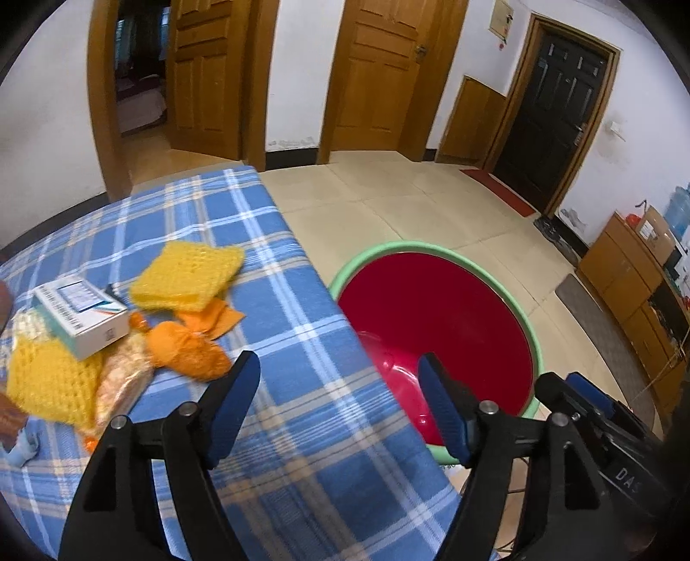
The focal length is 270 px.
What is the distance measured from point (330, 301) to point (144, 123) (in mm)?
3317

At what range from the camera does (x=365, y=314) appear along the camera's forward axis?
0.36 meters

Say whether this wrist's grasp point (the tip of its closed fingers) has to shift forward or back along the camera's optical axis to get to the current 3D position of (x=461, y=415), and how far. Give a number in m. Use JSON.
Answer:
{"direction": "back", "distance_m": 0.060}

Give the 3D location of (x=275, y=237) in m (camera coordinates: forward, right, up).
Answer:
(0.244, -0.063, 0.046)

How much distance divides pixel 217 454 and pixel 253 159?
1.60 m

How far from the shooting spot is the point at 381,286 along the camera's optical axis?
1.070 ft

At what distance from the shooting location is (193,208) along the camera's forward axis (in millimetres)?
258

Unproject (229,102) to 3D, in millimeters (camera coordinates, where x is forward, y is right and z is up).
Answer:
(1235, -693, 1129)

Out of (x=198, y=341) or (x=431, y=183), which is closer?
(x=198, y=341)

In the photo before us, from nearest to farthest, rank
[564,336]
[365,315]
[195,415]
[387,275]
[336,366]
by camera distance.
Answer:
1. [195,415]
2. [336,366]
3. [387,275]
4. [365,315]
5. [564,336]

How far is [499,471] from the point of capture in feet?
0.15

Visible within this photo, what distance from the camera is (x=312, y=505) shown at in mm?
112

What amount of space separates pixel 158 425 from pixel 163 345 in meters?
0.09

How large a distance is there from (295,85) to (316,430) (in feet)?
5.11

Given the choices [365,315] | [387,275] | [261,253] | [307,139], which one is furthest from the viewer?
[307,139]

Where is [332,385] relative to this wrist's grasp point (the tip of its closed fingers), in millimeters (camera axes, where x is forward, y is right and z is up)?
(34, -6, -30)

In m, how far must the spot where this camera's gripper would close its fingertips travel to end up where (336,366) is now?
0.05

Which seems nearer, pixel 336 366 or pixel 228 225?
pixel 336 366

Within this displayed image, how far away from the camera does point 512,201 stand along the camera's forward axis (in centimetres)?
195.0

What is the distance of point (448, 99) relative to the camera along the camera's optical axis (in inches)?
63.86

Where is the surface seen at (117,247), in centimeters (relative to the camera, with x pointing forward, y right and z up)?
(20.5, -24.0, 4.0)

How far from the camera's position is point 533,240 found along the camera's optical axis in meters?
1.55

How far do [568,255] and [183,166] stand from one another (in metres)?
2.93

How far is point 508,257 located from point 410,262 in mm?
1340

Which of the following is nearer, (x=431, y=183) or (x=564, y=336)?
(x=564, y=336)

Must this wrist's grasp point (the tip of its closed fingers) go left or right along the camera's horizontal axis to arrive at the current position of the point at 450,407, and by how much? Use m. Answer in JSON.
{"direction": "right", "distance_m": 0.037}

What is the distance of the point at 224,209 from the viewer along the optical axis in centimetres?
26.2
